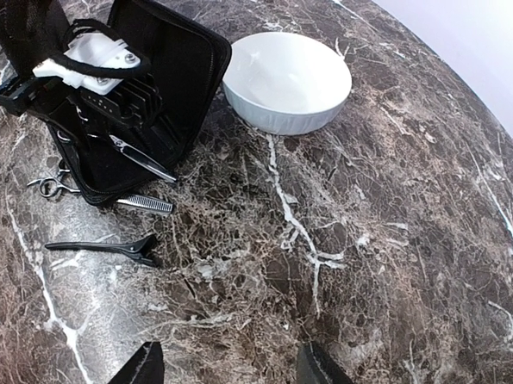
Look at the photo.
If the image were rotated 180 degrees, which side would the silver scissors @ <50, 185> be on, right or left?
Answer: right
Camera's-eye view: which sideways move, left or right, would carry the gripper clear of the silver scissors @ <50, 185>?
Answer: right
